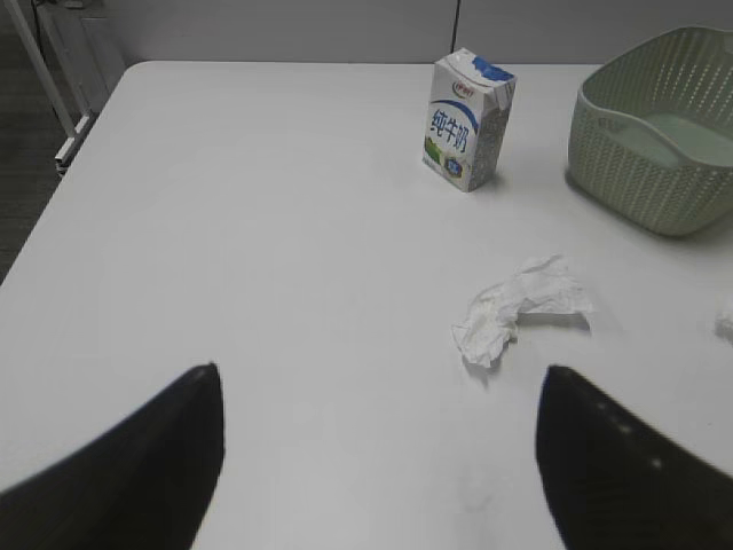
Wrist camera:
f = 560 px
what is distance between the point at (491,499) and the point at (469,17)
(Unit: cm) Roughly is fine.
55 centimeters
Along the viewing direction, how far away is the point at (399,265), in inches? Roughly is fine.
19 inches
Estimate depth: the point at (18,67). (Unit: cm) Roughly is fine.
207 centimeters
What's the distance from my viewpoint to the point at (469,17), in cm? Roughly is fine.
68 centimeters
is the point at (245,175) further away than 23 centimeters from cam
Yes
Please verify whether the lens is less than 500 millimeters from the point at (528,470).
Yes
